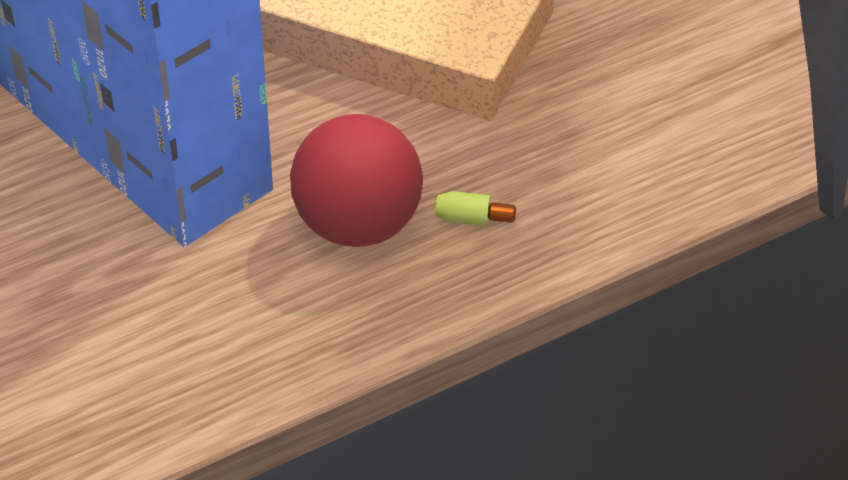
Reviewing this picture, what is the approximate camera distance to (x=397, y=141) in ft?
2.59

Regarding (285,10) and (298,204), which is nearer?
(298,204)

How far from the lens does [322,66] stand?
904mm

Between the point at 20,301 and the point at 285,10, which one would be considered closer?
the point at 20,301

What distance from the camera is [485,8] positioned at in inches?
35.28

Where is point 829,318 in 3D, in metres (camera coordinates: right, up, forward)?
(0.493, -0.095, 2.002)

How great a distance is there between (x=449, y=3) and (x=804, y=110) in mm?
201

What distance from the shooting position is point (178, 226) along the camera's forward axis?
31.87 inches

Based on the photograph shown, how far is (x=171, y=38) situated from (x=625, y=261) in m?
0.25

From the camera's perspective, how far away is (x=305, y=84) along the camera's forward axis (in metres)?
0.90

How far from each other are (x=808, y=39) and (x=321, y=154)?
0.784 feet

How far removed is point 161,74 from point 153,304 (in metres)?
0.12

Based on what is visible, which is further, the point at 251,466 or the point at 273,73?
the point at 273,73

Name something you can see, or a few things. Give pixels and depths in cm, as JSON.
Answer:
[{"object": "ball", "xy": [356, 180], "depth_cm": 77.5}]

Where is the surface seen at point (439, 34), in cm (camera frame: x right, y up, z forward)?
(0.8, 11.0, 88.1)

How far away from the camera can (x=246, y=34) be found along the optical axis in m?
0.76

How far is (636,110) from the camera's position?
2.922ft

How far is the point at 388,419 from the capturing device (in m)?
1.89
